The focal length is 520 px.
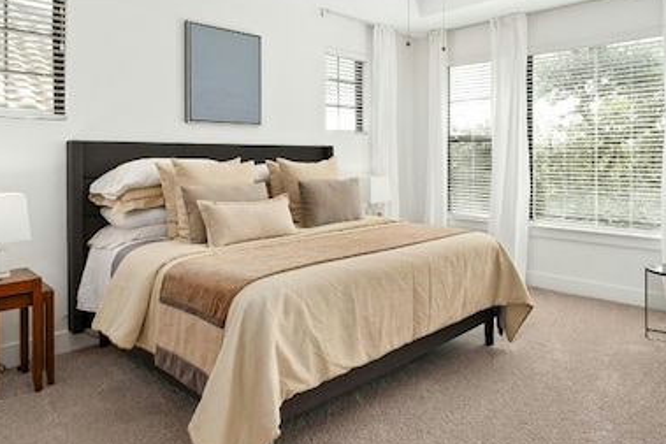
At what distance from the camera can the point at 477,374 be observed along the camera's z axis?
3017mm

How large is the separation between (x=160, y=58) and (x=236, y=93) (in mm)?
645

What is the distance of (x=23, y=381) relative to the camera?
3316 millimetres

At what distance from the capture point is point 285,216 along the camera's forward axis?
3.53 meters

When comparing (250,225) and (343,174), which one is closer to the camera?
(250,225)

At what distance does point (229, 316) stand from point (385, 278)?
0.81m

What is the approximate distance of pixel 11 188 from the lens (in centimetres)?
353

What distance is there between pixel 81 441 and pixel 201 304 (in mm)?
838

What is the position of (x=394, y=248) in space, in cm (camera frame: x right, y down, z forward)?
(37, 15, 296)

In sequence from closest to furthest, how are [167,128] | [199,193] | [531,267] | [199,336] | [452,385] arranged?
[199,336]
[452,385]
[199,193]
[167,128]
[531,267]

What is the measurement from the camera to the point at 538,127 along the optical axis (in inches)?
194

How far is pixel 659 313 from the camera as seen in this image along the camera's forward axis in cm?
399

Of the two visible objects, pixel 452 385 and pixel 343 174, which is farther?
pixel 343 174

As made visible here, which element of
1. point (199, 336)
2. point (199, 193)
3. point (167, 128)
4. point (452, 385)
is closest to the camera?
point (199, 336)

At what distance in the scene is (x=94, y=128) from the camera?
3.79m

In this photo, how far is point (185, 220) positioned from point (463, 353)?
1971 mm

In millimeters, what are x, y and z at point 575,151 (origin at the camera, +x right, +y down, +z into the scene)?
(2344, -675, 4640)

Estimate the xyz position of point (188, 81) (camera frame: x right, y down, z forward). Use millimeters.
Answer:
(-1089, -1108, 4167)

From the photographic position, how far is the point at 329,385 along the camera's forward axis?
8.10ft

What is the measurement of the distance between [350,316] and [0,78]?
266 cm

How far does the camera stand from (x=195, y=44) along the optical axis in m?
4.16

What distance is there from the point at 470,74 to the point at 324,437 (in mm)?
4313
